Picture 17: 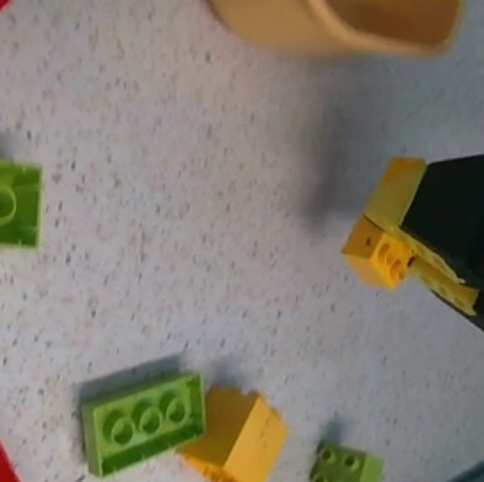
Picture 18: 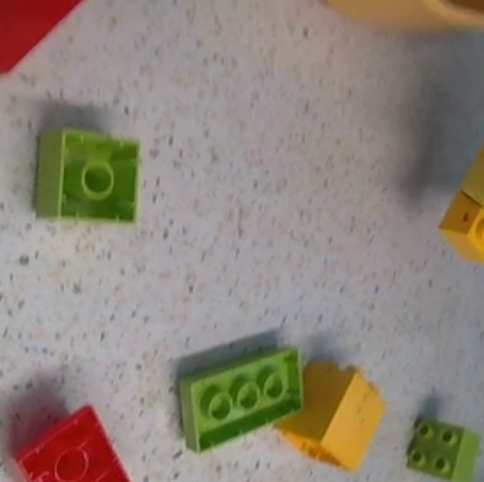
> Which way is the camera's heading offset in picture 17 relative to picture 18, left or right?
right
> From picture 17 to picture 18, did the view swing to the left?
yes
